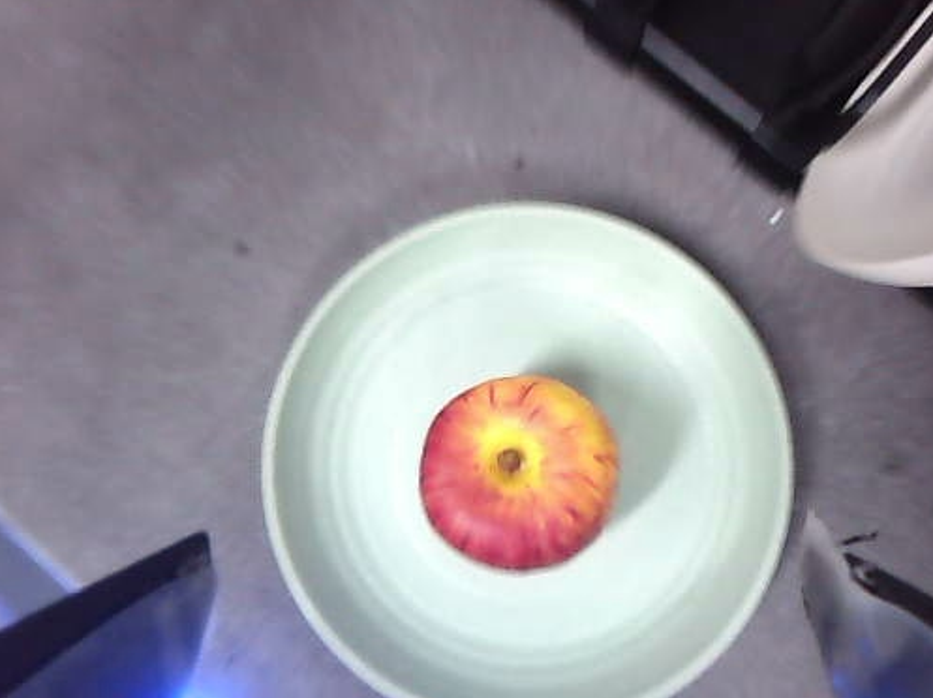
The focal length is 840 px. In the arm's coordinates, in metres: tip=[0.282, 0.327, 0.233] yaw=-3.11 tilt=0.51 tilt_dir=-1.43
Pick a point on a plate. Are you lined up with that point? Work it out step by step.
Plate: pixel (575, 295)
Where the gripper would land: (539, 534)
Error right in the image ≈ 0.012 m
Error up in the image ≈ 0.094 m
Image right, in the arm's axes = (cos(yaw), sin(yaw)) = (cos(-3.11), sin(-3.11)) = (-1.000, -0.032)
Image up, in the arm's axes = (-sin(yaw), cos(yaw)) = (0.032, -1.000)
Move = error right × image right + error up × image up = 0.012 × (-1.000, -0.032) + 0.094 × (0.032, -1.000) = (-0.009, -0.094) m
Goal = tip + move = (0.282, 0.327) + (-0.009, -0.094) = (0.273, 0.233) m
Distance to move = √((-0.009)² + (-0.094)²) = 0.094 m
Lined up (within 0.02 m)? 0.094 ≥ 0.02, so no
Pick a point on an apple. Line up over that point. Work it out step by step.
Apple: pixel (517, 464)
Where the gripper would land: (539, 534)
Error right in the image ≈ -0.007 m
Error up in the image ≈ 0.022 m
Image right, in the arm's axes = (cos(yaw), sin(yaw)) = (cos(-3.11), sin(-3.11)) = (-1.000, -0.032)
Image up, in the arm's axes = (-sin(yaw), cos(yaw)) = (0.032, -1.000)
Move = error right × image right + error up × image up = -0.007 × (-1.000, -0.032) + 0.022 × (0.032, -1.000) = (0.008, -0.022) m
Goal = tip + move = (0.282, 0.327) + (0.008, -0.022) = (0.290, 0.305) m
Distance to move = √(0.008² + (-0.022)²) = 0.023 m
Lined up to begin with (within 0.02 m)? 0.023 ≥ 0.02, so no
